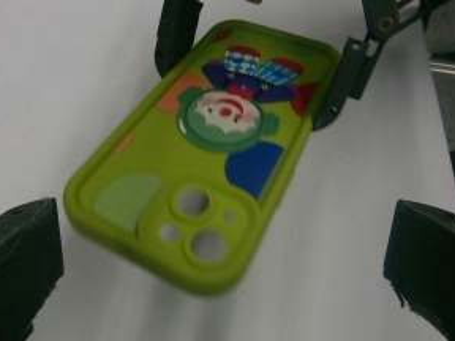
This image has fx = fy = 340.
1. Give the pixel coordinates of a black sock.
No black sock in this image
